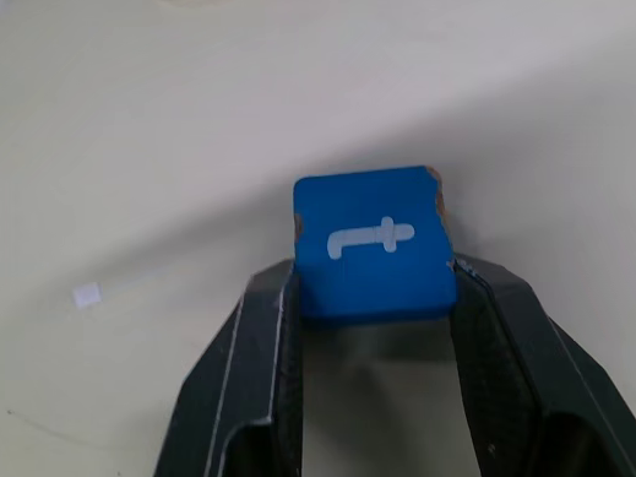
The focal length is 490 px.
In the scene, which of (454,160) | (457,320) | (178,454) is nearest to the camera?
(178,454)

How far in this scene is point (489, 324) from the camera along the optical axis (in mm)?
72

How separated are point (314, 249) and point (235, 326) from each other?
29 mm

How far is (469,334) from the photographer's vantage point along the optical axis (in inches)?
3.17

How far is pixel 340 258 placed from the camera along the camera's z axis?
9.4cm

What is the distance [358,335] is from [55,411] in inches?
2.51

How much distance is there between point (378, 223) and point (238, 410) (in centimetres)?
4.8

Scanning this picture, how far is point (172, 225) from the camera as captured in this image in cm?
11.5

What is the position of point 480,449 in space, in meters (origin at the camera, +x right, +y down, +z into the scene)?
(0.026, 0.034, 0.076)

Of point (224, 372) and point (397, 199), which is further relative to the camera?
point (397, 199)

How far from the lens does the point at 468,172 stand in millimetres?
119

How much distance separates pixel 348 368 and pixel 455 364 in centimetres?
2.2

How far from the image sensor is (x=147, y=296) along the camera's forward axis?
0.109 meters

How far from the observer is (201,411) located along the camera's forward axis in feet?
0.200

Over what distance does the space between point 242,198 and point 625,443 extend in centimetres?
9.0

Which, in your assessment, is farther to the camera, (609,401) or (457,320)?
(457,320)

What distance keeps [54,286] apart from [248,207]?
1.85 inches

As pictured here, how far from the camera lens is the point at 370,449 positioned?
9.0cm

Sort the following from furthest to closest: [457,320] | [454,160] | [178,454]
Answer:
1. [454,160]
2. [457,320]
3. [178,454]

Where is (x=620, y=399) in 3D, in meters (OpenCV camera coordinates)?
(0.038, 0.020, 0.059)

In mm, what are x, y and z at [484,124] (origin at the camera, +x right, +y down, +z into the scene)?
(43, -30, 125)

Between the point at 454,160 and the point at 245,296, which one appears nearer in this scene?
the point at 245,296

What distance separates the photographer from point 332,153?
123 mm
